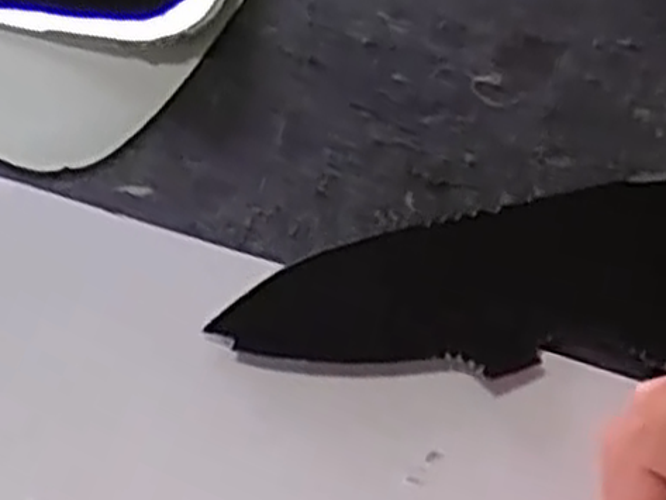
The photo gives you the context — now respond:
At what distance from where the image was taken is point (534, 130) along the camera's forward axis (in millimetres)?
373

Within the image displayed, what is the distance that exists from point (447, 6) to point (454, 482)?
22.1 cm

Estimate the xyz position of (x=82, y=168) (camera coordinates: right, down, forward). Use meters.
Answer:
(-0.083, -0.027, 0.352)

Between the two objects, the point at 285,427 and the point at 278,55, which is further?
the point at 278,55

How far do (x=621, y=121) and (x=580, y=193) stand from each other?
2.13 inches

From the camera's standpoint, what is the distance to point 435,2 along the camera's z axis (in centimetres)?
42.7

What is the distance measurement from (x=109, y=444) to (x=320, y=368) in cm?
5.9

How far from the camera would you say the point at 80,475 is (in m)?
0.273

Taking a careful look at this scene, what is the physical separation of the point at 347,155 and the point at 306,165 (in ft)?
0.050

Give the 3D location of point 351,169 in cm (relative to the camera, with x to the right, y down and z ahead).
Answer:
(0.6, -2.7, 35.6)

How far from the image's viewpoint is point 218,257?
326mm

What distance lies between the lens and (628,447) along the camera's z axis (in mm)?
219

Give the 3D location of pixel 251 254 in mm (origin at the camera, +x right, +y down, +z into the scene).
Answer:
(-25, 1, 327)

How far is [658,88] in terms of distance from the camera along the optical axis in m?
0.392

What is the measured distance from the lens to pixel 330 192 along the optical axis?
34.8cm

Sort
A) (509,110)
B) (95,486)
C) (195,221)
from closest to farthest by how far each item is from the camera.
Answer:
1. (95,486)
2. (195,221)
3. (509,110)

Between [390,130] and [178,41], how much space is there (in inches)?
3.38

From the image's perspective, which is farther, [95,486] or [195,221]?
[195,221]

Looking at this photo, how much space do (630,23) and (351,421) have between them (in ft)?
0.741

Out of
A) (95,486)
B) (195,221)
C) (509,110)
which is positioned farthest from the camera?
(509,110)

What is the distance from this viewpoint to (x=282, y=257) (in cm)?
32.5

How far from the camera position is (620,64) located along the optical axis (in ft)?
1.323
